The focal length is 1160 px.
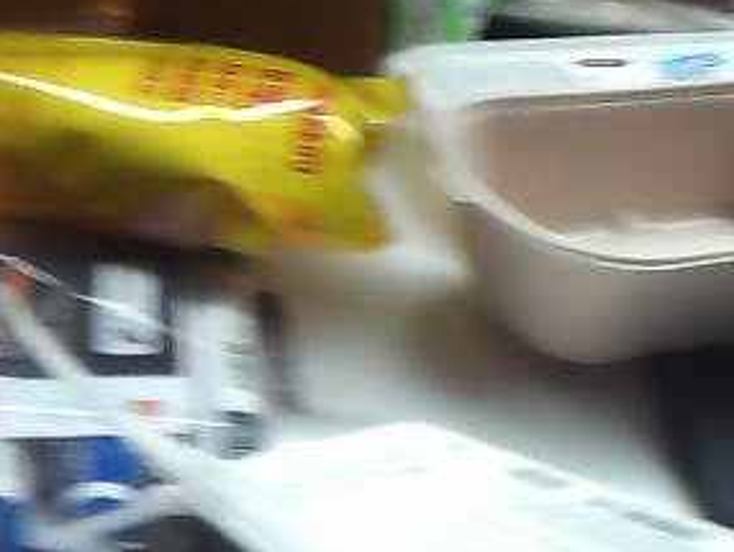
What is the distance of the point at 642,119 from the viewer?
1.399 feet

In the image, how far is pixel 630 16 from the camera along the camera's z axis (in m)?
0.59

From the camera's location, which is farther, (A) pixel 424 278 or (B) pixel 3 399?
(A) pixel 424 278

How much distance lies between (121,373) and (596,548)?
12.4 centimetres

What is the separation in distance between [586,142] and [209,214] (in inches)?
6.18

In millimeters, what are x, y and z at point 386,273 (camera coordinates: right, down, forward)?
(7, -1, 410)

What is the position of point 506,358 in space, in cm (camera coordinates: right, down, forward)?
(4.5, 2.6, 37.3)

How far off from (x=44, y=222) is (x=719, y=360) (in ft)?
0.69

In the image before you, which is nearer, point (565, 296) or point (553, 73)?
point (565, 296)

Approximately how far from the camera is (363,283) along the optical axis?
15.87 inches

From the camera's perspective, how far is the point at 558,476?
29.8 cm

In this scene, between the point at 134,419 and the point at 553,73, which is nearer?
the point at 134,419

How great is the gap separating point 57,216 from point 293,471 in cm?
12.1

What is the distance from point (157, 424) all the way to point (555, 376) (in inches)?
5.59

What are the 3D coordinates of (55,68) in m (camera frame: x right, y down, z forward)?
(-0.090, -0.060, 0.353)

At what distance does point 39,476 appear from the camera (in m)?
0.26

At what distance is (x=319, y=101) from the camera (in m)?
0.35

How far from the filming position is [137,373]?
0.29m

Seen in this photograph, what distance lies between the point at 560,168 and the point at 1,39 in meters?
0.19

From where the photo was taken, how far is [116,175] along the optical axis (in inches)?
13.03

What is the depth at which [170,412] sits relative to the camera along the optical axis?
0.920 feet
